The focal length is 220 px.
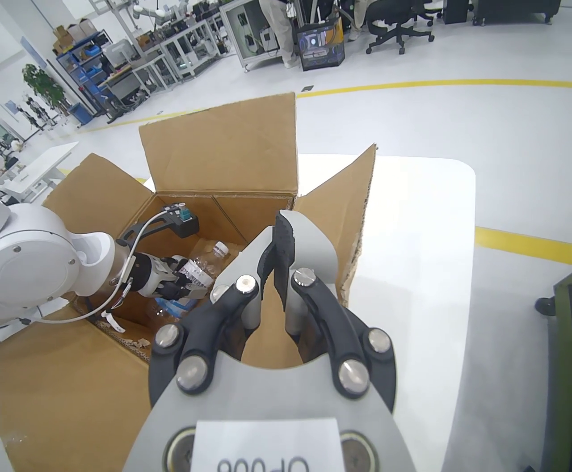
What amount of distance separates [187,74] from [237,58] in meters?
1.121

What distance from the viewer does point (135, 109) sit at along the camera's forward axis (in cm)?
417.6

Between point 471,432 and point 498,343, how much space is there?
0.301 m

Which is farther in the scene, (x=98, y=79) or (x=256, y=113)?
(x=98, y=79)

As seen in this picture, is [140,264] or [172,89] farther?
[172,89]

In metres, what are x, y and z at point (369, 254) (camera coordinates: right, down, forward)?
(0.158, 0.042, 0.367)

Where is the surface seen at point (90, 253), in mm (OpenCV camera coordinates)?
(-231, 28, 256)

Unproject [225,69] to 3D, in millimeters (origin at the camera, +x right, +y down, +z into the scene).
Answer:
(-942, -2902, 3751)

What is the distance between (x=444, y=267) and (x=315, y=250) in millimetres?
321

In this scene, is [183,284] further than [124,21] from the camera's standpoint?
No

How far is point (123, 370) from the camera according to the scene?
205mm

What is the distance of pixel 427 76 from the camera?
1.732m

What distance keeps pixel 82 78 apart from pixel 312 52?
15.280 feet

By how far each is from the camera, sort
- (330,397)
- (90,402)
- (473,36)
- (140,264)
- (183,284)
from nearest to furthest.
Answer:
(330,397) → (90,402) → (140,264) → (183,284) → (473,36)

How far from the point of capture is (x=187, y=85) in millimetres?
3947

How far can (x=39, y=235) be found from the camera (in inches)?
7.40

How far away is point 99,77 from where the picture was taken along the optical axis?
4.028 meters

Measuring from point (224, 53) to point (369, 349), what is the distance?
5.947 m

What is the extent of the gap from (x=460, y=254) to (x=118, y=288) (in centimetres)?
49.6

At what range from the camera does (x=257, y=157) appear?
28.4 cm

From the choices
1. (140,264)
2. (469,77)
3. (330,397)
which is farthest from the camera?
(469,77)

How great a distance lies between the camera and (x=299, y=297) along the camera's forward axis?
83 millimetres

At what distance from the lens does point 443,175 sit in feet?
1.324
